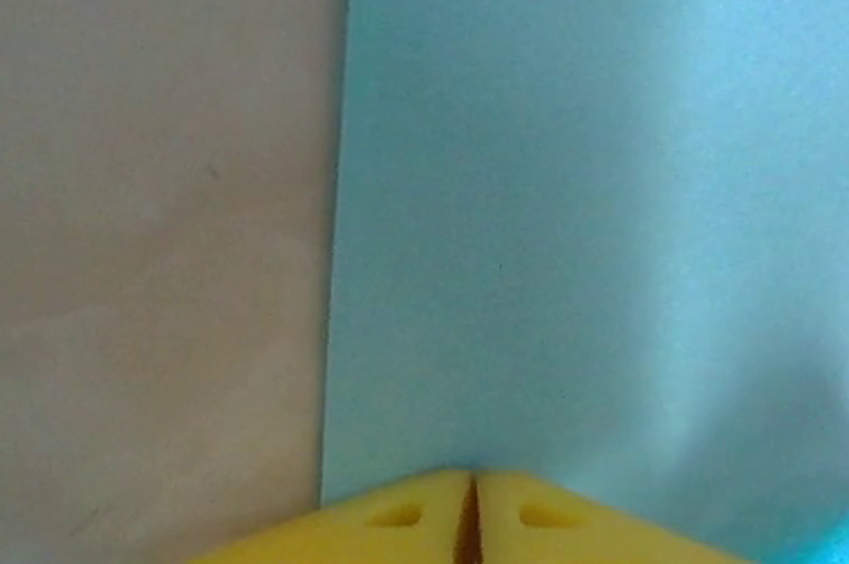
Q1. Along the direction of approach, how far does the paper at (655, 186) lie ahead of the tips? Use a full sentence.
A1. The forward distance from the fingertips along the tool axis to the paper at (655, 186) is 0.5in.

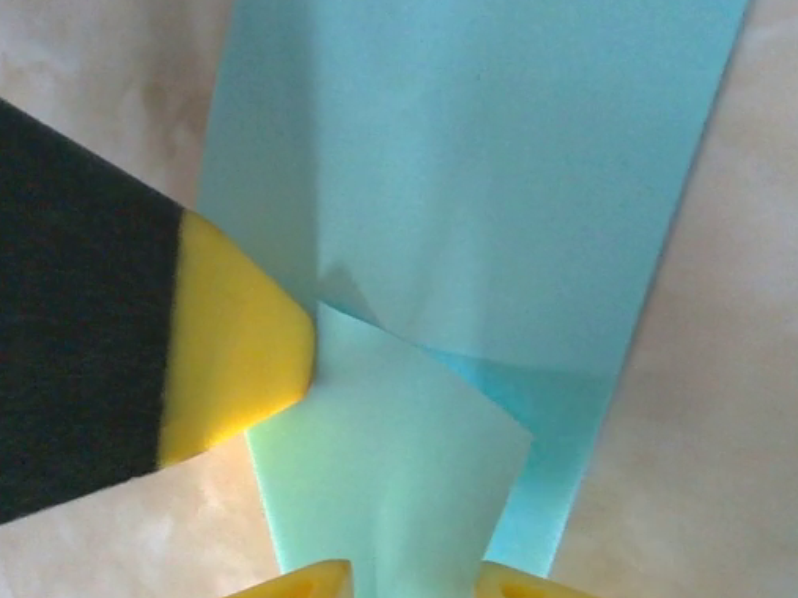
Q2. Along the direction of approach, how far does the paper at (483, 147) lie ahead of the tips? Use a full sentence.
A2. The forward distance from the fingertips along the tool axis to the paper at (483, 147) is 1.4in.

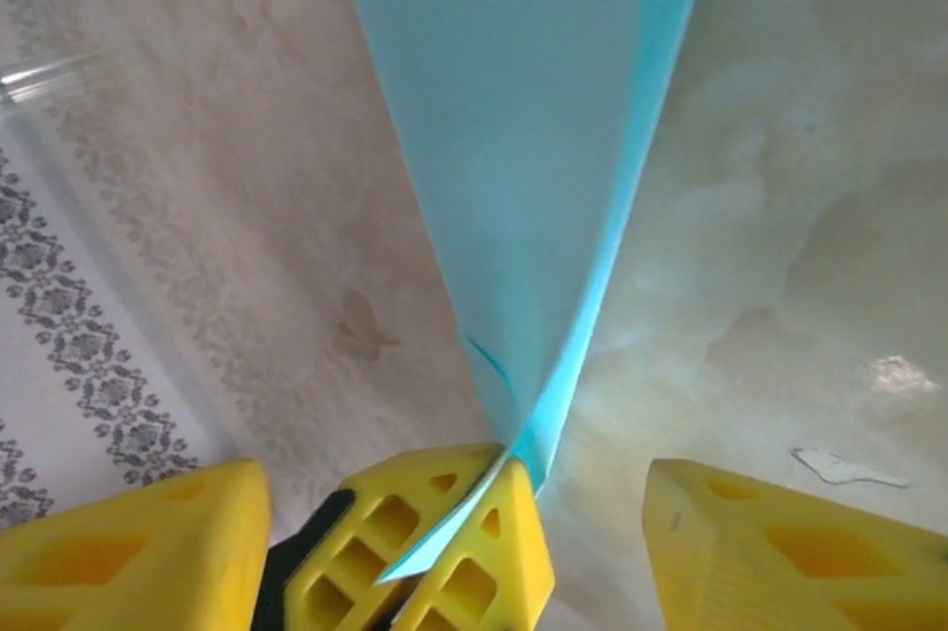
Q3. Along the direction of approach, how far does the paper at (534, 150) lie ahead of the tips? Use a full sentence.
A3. The forward distance from the fingertips along the tool axis to the paper at (534, 150) is 1.8in.

